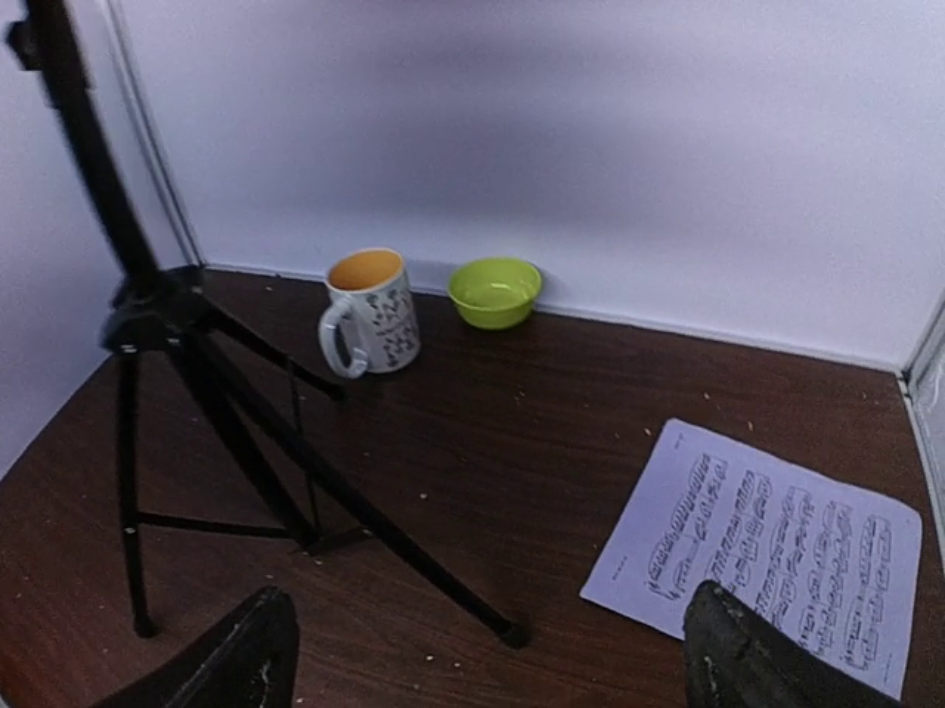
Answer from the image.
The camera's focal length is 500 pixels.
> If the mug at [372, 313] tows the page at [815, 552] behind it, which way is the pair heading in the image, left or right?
left
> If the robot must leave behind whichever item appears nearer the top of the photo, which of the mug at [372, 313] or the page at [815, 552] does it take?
the page
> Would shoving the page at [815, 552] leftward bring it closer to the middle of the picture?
yes
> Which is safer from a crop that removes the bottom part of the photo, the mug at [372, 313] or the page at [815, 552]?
the mug
